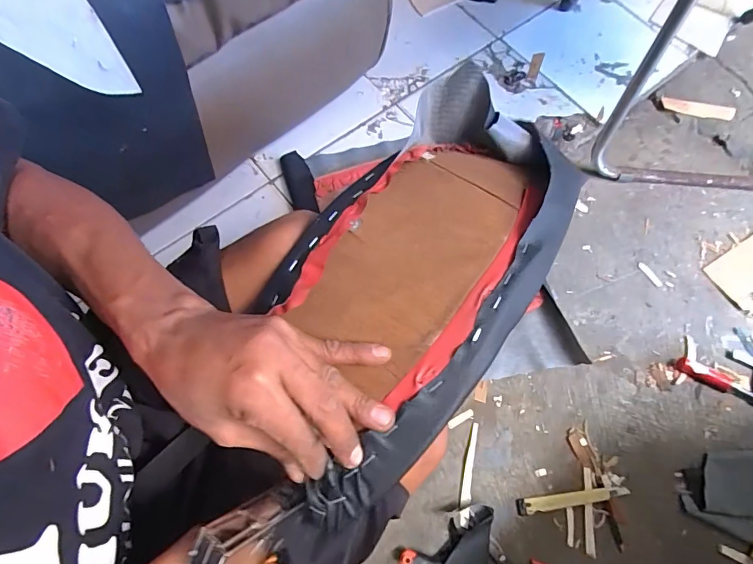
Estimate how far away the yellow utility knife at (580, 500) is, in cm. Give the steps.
Edges: (516, 508), (630, 492)
Actual size parallel to the image plane ≈ 16.4 cm
Size in pixels = √((630 − 516)² + (508 − 492)²) = 115 px
Focal length ≈ 430 px
Depth = focal length × actual size / size in pixels = 430 × 16.4 / 115 = 61.3 cm
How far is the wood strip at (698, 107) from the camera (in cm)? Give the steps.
Edges: (661, 103), (734, 115)
Actual size parallel to the image plane ≈ 15.2 cm
Size in pixels = √((734 − 661)² + (115 − 103)²) = 74 px
Depth = focal length × actual size / size in pixels = 430 × 15.2 / 74 = 88.3 cm
